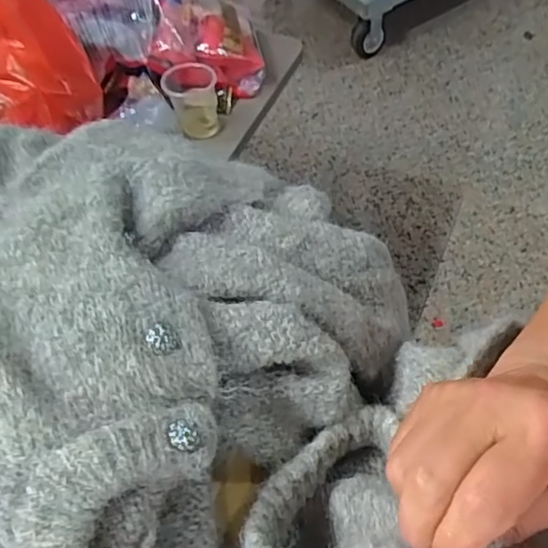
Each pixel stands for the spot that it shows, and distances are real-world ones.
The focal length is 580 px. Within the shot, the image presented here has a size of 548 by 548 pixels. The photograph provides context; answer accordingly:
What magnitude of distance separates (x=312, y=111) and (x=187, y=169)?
1.316 meters

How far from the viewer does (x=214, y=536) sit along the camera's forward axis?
0.946 feet

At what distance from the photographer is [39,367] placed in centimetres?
28.8

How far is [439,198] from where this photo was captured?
55.03 inches

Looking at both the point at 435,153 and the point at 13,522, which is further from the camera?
the point at 435,153

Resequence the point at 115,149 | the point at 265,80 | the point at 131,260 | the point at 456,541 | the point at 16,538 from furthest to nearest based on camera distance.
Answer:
the point at 265,80 → the point at 115,149 → the point at 131,260 → the point at 16,538 → the point at 456,541

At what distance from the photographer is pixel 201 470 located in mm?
274

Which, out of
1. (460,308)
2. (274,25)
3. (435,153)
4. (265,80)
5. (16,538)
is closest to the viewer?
(16,538)

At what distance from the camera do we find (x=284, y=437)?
330mm

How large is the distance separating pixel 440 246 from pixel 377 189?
0.782 ft

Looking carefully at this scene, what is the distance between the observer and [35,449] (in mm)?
267

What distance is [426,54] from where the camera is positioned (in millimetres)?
1772

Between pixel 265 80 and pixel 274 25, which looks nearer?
pixel 265 80

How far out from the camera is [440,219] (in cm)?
135.8

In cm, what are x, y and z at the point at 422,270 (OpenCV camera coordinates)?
(33.8, -0.8, 127.7)

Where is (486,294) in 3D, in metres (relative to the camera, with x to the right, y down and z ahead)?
(0.467, 0.044, 1.214)

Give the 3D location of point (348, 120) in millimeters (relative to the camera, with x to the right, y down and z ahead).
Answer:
(212, -419, 1611)

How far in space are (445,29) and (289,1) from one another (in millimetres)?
515

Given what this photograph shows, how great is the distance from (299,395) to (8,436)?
14.1cm

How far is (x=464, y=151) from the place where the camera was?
4.888ft

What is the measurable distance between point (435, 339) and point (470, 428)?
0.993m

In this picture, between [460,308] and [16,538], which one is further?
[460,308]

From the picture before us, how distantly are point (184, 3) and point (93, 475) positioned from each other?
0.756 meters
